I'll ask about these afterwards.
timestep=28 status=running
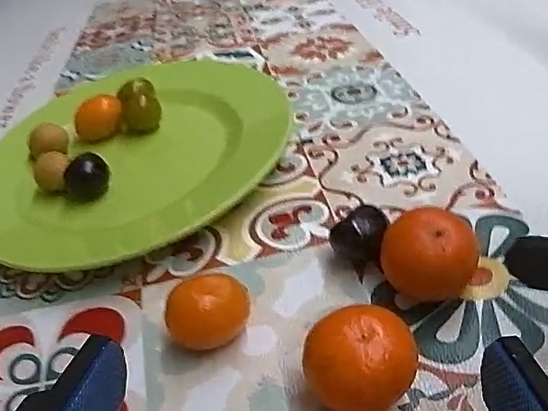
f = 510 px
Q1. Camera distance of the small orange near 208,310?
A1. Approximately 18.8 centimetres.

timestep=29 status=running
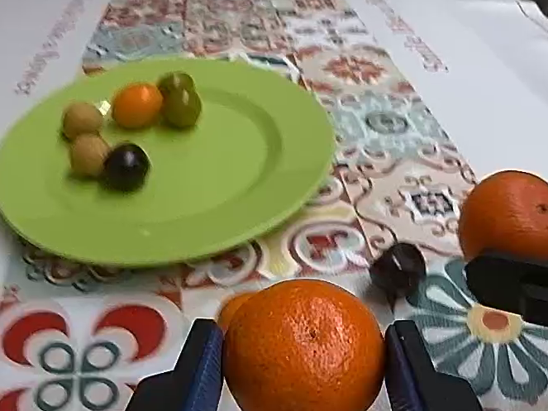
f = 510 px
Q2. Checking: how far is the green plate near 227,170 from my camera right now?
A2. It's roughly 30.7 centimetres from the lens.

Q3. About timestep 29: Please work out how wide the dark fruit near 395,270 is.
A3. roughly 2.6 centimetres

